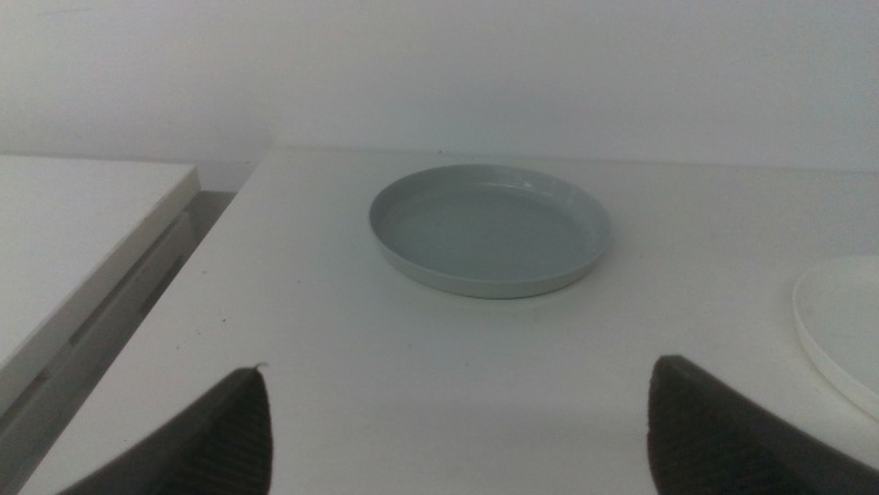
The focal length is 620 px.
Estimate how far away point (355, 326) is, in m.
0.383
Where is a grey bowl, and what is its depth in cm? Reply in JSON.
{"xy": [492, 231], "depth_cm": 48.3}
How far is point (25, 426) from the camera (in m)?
0.364
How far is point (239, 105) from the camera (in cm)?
60.1
